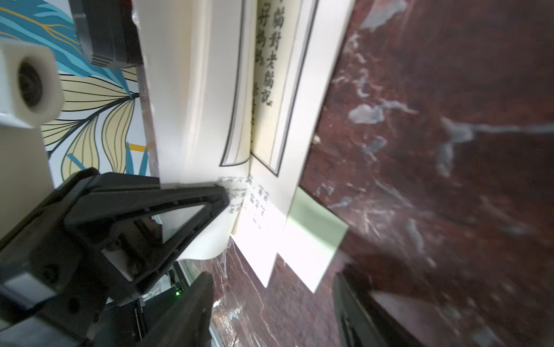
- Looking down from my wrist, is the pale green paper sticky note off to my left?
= No.
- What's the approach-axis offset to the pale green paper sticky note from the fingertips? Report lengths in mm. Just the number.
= 16
